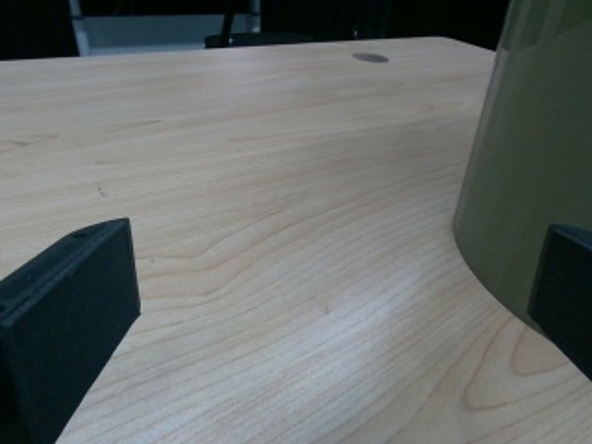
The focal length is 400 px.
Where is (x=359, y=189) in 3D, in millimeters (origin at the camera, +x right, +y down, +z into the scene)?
(40, -20, 252)

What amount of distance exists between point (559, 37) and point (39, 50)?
1.942 meters

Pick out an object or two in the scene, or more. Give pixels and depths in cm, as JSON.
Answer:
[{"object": "pot", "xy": [591, 130], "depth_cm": 13.5}]

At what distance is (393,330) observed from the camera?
0.164 metres

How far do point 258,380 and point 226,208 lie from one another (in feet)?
0.354

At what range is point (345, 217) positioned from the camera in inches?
8.90

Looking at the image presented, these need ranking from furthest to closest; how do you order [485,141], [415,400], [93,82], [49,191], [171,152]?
[93,82], [171,152], [49,191], [485,141], [415,400]

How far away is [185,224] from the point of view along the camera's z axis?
0.687 feet

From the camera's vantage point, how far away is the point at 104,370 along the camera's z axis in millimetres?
139

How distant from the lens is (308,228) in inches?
8.46

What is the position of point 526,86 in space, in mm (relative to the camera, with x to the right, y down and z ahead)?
(89, -52, 153)

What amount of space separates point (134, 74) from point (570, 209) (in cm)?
38.8

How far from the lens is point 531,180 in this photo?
15.6 centimetres

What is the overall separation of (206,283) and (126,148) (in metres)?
0.143

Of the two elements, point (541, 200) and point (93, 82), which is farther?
point (93, 82)

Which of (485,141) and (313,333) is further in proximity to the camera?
(485,141)

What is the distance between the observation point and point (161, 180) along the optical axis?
24.2cm

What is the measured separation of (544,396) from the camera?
144 millimetres
